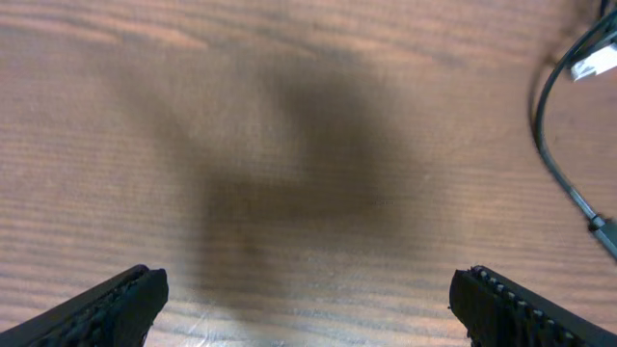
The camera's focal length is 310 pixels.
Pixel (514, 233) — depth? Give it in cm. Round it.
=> 20 cm
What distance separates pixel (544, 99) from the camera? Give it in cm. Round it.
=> 21 cm
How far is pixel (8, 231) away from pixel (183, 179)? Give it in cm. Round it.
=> 10 cm
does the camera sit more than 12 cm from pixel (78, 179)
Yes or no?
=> yes
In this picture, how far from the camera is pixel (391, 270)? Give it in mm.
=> 185 mm
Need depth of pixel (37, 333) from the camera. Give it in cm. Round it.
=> 5 cm
